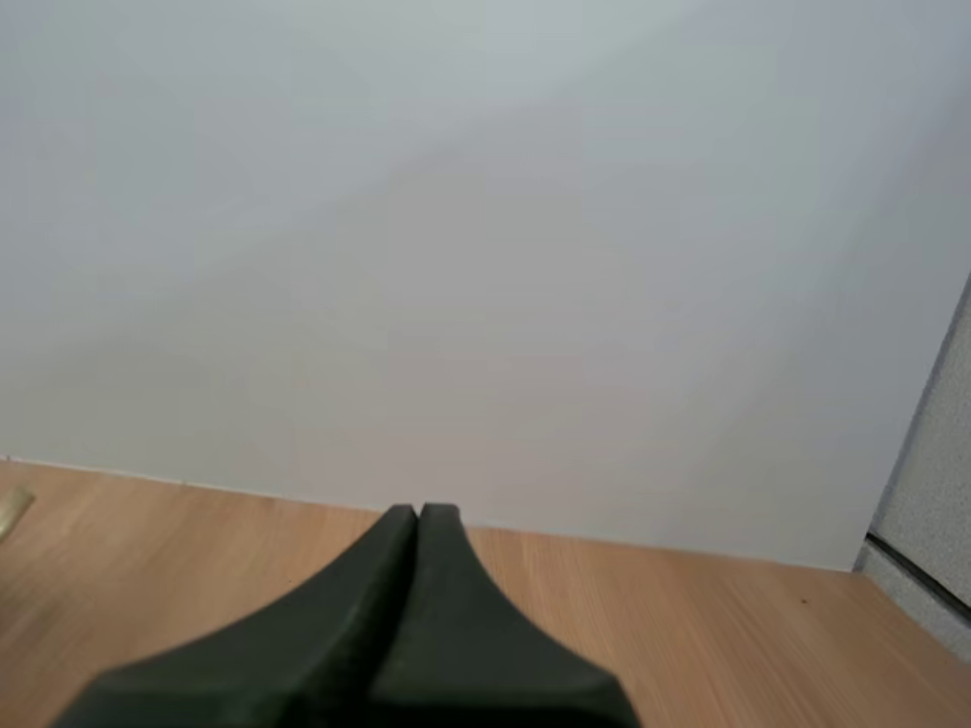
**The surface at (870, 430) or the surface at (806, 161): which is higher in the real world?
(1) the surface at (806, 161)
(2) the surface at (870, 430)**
1

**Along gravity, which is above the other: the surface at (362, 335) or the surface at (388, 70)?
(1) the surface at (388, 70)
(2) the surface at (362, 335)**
1

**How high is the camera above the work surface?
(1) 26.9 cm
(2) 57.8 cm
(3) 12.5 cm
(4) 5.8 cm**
1

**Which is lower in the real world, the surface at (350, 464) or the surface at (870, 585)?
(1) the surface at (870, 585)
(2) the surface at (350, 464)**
1

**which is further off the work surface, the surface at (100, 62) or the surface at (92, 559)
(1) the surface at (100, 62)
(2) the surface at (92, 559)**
1

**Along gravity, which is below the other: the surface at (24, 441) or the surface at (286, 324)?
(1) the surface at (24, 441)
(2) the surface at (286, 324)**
1

